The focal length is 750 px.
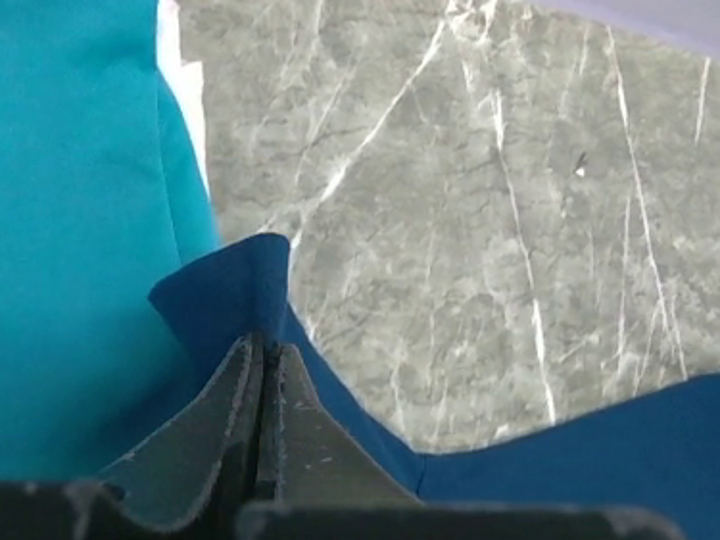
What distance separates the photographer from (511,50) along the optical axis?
409 millimetres

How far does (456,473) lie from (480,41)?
0.219 meters

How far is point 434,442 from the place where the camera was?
0.346 meters

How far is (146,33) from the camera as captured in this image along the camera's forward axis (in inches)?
9.87

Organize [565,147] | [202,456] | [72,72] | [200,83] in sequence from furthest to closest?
[565,147] → [200,83] → [72,72] → [202,456]

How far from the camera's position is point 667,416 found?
0.427 meters

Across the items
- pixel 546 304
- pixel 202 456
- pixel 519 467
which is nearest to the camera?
pixel 202 456

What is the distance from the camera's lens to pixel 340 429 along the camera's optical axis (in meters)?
0.099

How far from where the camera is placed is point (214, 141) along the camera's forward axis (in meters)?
0.309

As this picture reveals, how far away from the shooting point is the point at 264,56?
328 mm

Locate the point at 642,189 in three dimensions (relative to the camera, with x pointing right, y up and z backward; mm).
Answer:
(163, 47, -449)

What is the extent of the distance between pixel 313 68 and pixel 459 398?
0.167m

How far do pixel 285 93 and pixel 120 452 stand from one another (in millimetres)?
173

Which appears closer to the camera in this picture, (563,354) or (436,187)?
(436,187)

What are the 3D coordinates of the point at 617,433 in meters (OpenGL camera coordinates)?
(0.135, -0.086, -0.405)

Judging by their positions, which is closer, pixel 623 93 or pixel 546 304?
pixel 546 304

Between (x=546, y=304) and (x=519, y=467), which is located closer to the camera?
(x=519, y=467)

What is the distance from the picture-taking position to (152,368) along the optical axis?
9.56 inches

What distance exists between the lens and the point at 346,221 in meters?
0.338

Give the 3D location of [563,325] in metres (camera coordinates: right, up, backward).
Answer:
(0.105, -0.029, -0.399)

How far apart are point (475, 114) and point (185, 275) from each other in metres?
0.248

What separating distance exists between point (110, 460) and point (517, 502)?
0.203 meters

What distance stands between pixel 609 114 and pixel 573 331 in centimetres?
13.3
